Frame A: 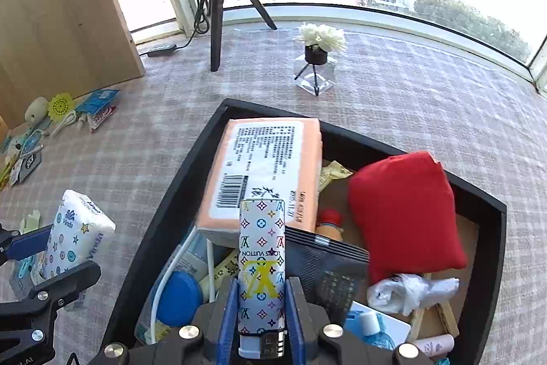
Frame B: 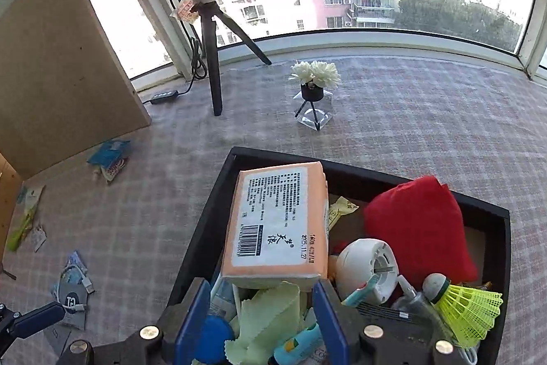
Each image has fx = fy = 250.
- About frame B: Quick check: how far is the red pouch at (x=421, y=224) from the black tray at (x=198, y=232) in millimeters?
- roughly 230 millimetres
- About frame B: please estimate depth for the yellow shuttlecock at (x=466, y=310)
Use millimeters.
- roughly 157 millimetres
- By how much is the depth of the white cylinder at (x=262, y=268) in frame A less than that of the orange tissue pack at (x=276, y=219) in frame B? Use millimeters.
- 93 millimetres
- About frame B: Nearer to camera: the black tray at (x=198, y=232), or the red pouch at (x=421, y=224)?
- the red pouch
